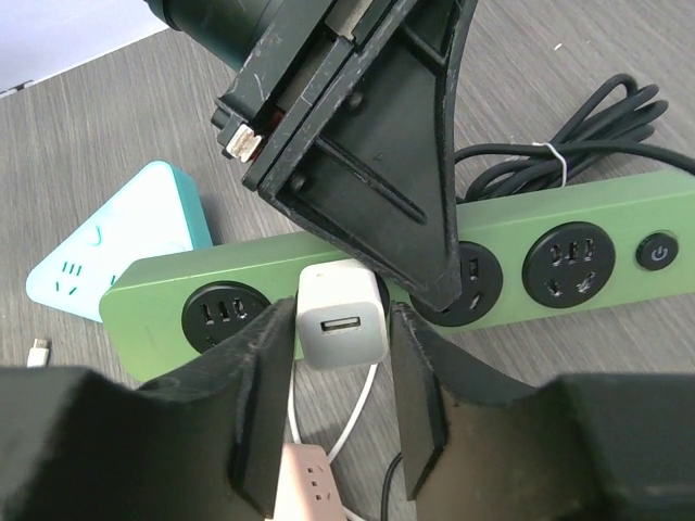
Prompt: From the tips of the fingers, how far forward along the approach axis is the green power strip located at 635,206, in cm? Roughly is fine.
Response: 3 cm

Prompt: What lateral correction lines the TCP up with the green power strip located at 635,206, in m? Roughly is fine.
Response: 0.11 m to the right

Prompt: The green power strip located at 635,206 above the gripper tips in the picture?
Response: yes

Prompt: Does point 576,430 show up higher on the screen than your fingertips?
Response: no

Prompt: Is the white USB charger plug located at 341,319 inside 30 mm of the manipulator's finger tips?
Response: yes

